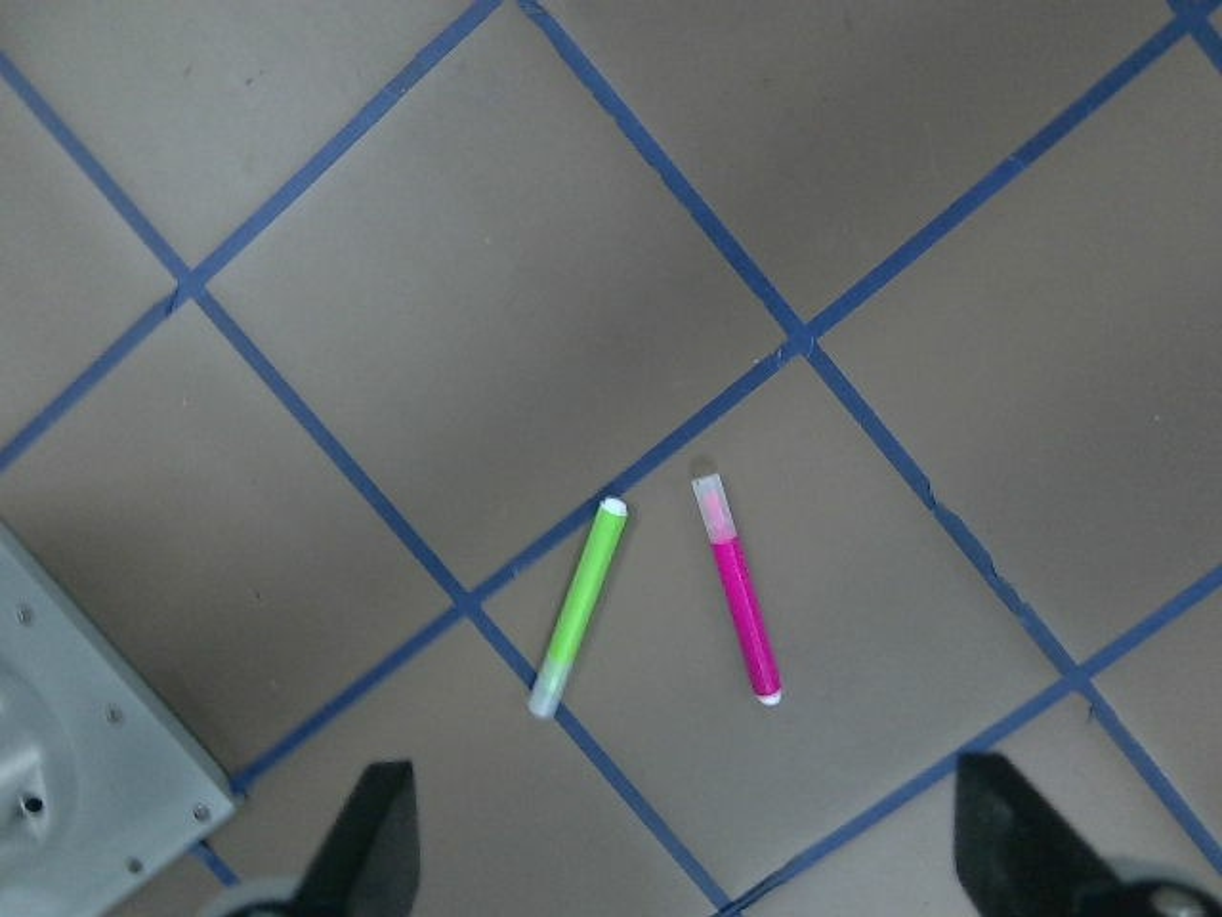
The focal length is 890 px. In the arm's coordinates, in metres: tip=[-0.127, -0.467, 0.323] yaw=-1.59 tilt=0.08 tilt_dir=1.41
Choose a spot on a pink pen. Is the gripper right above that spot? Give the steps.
Pink pen: pixel (711, 495)
Going straight down, the gripper lands at: (688, 502)
Gap right in the picture ≈ 0.013 m
Gap up in the picture ≈ 0.005 m
Picture right, in the arm's axes = (cos(yaw), sin(yaw)) = (cos(-1.59), sin(-1.59)) = (-0.019, -1.000)
Picture up, in the arm's axes = (-sin(yaw), cos(yaw)) = (1.000, -0.019)
Move = gap right × picture right + gap up × picture up = 0.013 × (-0.019, -1.000) + 0.005 × (1.000, -0.019) = (0.005, -0.013) m
Target = tip + move = (-0.127, -0.467) + (0.005, -0.013) = (-0.122, -0.480) m
Length of the move = √(0.005² + (-0.013)²) = 0.014 m
Lined up (within 0.02 m)? 0.014 < 0.02, so yes
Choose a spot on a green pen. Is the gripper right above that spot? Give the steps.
Green pen: pixel (613, 514)
Going straight down, the gripper lands at: (688, 502)
Gap right in the picture ≈ -0.040 m
Gap up in the picture ≈ -0.004 m
Picture right, in the arm's axes = (cos(yaw), sin(yaw)) = (cos(-1.59), sin(-1.59)) = (-0.019, -1.000)
Picture up, in the arm's axes = (-sin(yaw), cos(yaw)) = (1.000, -0.019)
Move = gap right × picture right + gap up × picture up = -0.040 × (-0.019, -1.000) + (-0.004) × (1.000, -0.019) = (-0.003, 0.040) m
Target = tip + move = (-0.127, -0.467) + (-0.003, 0.040) = (-0.130, -0.427) m
Length of the move = √((-0.003)² + 0.040²) = 0.040 m
Lined up (within 0.02 m)? 0.040 ≥ 0.02, so no
